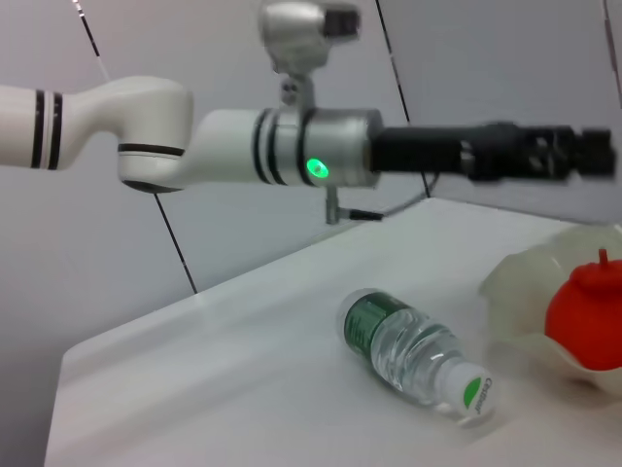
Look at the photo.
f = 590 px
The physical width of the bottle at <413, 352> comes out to 2 inches.
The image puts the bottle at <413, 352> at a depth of 17 inches.
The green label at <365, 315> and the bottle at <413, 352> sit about 3 inches from each other.
